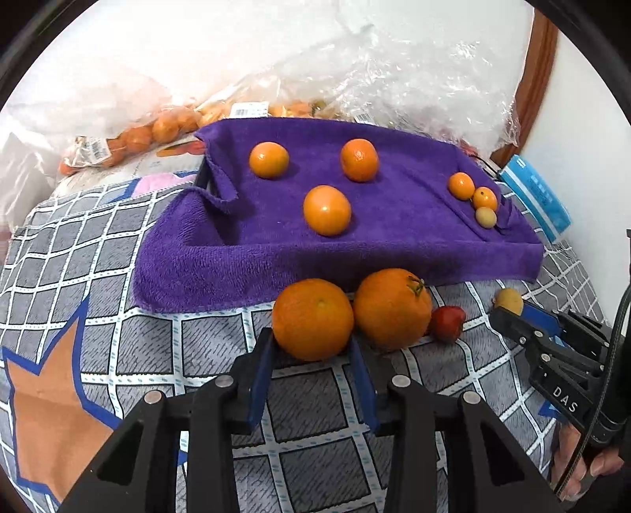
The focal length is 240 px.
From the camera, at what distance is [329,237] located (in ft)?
0.549

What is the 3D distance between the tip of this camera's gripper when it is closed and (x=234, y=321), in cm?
4.3

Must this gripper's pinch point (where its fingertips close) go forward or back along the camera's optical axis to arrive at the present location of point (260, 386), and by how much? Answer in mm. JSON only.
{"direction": "back", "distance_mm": 49}

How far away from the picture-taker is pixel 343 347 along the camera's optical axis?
11.1cm

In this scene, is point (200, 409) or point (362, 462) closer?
point (200, 409)

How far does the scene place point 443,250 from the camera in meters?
0.134

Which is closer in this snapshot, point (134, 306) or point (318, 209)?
point (134, 306)

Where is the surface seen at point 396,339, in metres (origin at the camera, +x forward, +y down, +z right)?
(0.109, 0.032, 0.041)

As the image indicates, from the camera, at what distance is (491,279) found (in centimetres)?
17.0

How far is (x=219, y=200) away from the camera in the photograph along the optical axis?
0.454 ft

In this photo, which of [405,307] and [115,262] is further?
[115,262]

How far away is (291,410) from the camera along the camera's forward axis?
10.2 centimetres

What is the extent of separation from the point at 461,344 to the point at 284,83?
1.172 ft

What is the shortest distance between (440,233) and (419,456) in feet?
0.630

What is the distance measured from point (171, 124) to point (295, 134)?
0.598 ft

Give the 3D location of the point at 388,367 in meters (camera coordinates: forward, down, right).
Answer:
(0.086, 0.036, 0.030)

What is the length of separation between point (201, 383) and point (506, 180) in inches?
19.33

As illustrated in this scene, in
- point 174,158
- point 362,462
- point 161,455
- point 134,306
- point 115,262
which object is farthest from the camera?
point 174,158

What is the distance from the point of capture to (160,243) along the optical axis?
0.110 m

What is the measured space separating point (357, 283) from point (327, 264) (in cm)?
2.3

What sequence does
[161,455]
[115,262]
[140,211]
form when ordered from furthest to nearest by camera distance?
1. [140,211]
2. [115,262]
3. [161,455]

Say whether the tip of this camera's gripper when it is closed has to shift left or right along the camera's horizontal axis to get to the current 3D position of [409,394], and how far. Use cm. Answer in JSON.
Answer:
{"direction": "right", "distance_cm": 3.2}

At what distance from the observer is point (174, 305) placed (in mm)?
117

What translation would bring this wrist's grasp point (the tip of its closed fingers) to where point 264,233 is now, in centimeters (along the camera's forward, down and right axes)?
(3.2, -6.3, -3.2)

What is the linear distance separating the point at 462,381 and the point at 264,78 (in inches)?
15.20

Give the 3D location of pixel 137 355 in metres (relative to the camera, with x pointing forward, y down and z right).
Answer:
(0.099, 0.043, -0.092)

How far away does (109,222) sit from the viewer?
156 millimetres
